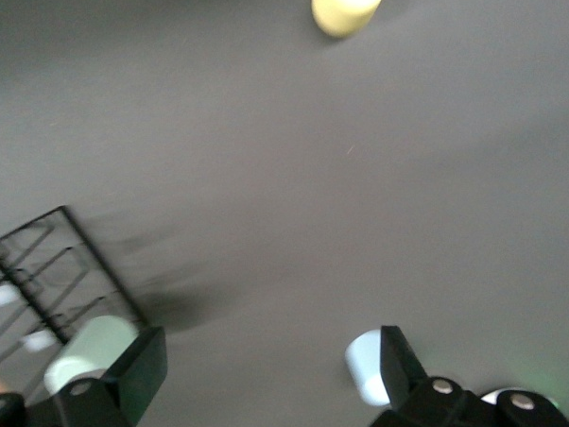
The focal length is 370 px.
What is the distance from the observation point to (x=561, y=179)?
20.38 inches

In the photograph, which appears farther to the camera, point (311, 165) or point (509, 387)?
point (509, 387)

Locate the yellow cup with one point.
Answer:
[347,6]

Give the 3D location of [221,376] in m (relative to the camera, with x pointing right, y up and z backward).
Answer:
(-0.105, -0.272, -0.611)

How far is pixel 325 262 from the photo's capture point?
54.8cm

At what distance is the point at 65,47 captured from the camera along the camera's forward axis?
1.443 ft

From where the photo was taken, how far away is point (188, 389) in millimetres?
617

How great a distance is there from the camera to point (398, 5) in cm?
43.7

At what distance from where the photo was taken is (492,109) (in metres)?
0.481

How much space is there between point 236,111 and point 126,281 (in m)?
0.302

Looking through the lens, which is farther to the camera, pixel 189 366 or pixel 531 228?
pixel 189 366

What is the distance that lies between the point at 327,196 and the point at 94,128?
32.0cm

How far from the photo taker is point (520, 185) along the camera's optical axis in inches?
20.41

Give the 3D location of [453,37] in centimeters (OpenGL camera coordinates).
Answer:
(21.2, 22.1, -45.0)

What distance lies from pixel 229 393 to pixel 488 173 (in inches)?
21.27

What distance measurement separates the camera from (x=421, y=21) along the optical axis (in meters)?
0.443

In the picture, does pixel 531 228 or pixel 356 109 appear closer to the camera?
pixel 356 109

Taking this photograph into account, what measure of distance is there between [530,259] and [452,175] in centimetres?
20.0
